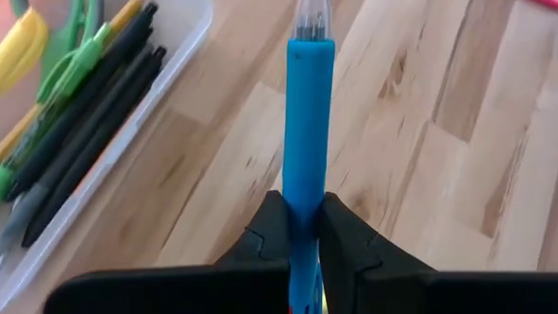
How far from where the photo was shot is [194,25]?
0.663 feet

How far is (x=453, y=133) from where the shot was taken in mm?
252

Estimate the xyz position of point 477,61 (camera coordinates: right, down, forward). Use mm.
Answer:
(180, -87, 273)

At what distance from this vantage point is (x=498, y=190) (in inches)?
9.83

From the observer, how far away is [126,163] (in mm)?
198

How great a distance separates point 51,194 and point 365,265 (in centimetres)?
18.7

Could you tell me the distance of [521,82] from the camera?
0.278 meters

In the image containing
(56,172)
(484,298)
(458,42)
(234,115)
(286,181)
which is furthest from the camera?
(458,42)

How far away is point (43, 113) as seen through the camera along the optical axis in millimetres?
175

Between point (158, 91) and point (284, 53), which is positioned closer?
point (158, 91)

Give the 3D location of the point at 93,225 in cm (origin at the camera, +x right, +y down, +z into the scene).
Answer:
(-11.4, 4.2, 18.7)

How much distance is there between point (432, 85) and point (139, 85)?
23.0cm

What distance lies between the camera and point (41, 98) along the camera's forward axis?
0.569 feet

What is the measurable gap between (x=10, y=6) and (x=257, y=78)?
163mm

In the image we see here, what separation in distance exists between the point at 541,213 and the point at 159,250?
0.304 meters

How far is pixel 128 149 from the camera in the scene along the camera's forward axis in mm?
200

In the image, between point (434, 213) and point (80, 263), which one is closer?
point (80, 263)

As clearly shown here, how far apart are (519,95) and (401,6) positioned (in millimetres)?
136

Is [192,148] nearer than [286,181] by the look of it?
No

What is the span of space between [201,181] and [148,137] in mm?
45

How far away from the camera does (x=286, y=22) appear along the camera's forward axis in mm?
242

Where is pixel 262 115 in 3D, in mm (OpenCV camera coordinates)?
(-12, -30, 223)

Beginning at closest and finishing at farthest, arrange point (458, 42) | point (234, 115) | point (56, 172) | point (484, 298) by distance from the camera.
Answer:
point (484, 298), point (56, 172), point (234, 115), point (458, 42)
